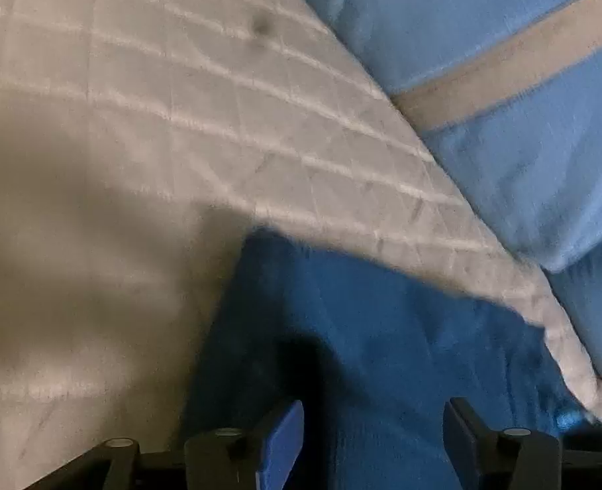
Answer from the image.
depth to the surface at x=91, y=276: 6.3 in
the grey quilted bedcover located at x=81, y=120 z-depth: 7.1 in
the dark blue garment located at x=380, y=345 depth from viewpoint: 8.5 in
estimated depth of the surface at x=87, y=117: 7.2 in
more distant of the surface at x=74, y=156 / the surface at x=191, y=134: the surface at x=191, y=134
